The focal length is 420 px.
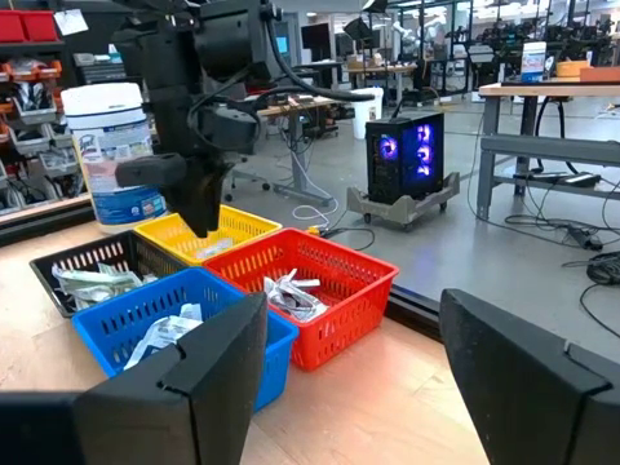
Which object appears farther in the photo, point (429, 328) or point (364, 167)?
point (364, 167)

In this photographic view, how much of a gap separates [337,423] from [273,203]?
332.7cm

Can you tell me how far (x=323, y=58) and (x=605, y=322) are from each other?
4.981 m

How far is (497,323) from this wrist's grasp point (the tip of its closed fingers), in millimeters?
38

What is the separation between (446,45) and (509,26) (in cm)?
83.3

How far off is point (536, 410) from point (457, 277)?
224.5 centimetres

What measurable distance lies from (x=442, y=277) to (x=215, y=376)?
2.259 m

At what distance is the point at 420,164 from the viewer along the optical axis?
113.18 inches

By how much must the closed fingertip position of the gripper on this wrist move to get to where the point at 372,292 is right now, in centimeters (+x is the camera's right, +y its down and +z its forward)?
(4.1, 3.0, 23.4)

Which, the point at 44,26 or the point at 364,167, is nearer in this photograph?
the point at 44,26

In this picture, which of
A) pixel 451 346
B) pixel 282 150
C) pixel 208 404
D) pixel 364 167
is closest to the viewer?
pixel 208 404

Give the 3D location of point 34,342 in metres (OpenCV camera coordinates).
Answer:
(-0.268, 0.107, 0.401)

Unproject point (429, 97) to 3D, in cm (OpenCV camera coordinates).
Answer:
(162.8, -183.8, 567.8)

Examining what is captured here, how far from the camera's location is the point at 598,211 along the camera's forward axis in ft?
8.867

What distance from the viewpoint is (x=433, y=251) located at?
2.476 metres

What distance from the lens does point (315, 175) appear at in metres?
4.217

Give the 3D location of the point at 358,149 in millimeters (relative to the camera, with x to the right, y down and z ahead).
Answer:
(570, -980, 4922)

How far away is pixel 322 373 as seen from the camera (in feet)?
1.061

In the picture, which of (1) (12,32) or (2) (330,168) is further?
(2) (330,168)

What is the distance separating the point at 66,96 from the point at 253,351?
0.654m

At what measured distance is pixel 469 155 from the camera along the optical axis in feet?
12.935

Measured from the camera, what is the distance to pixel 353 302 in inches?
12.97

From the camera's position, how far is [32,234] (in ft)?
2.225

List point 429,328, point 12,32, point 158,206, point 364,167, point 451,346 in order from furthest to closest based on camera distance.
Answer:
point 364,167 > point 12,32 > point 158,206 > point 429,328 > point 451,346

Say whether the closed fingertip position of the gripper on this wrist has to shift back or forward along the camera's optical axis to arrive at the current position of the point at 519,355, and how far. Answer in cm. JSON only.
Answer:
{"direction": "back", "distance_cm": 3.8}

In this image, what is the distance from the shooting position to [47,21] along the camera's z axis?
2140 millimetres

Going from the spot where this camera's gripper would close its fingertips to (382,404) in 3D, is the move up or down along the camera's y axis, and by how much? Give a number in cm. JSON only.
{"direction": "down", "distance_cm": 10.1}
